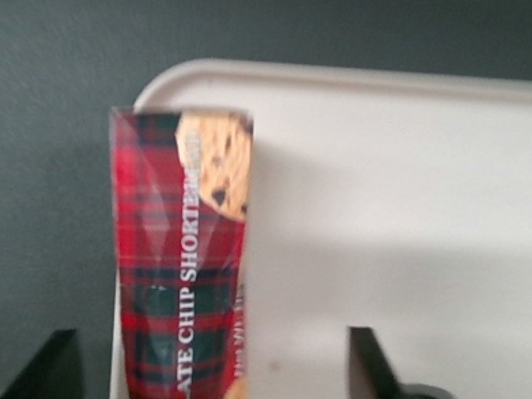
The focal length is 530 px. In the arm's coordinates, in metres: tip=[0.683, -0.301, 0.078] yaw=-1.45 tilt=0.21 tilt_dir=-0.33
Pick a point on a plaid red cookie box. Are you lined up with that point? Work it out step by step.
Plaid red cookie box: at (178, 285)
Going straight down, the gripper lands at: (209, 336)
Gap right in the image ≈ -0.008 m
Gap up in the image ≈ 0.022 m
Image right, in the arm's axes = (cos(yaw), sin(yaw)) = (cos(-1.45), sin(-1.45)) = (0.121, -0.993)
Image up, in the arm's axes = (-sin(yaw), cos(yaw)) = (0.993, 0.121)
Move = gap right × image right + gap up × image up = -0.008 × (0.121, -0.993) + 0.022 × (0.993, 0.121) = (0.021, 0.011) m
New position = tip + move = (0.683, -0.301) + (0.021, 0.011) = (0.704, -0.290) m
Length of the move = √(0.021² + 0.011²) = 0.024 m
Lined up (within 0.02 m)? 0.024 ≥ 0.02, so no
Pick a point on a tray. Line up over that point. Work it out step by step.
Tray: at (464, 217)
Going straight down, the gripper lands at: (209, 336)
Gap right in the image ≈ 0.120 m
Gap up in the image ≈ 0.030 m
Image right, in the arm's axes = (cos(yaw), sin(yaw)) = (cos(-1.45), sin(-1.45)) = (0.121, -0.993)
Image up, in the arm's axes = (-sin(yaw), cos(yaw)) = (0.993, 0.121)
Move = gap right × image right + gap up × image up = 0.120 × (0.121, -0.993) + 0.030 × (0.993, 0.121) = (0.044, -0.116) m
New position = tip + move = (0.683, -0.301) + (0.044, -0.116) = (0.727, -0.417) m
Length of the move = √(0.044² + (-0.116)²) = 0.124 m
Already lined up (within 0.02 m)? 0.124 ≥ 0.02, so no
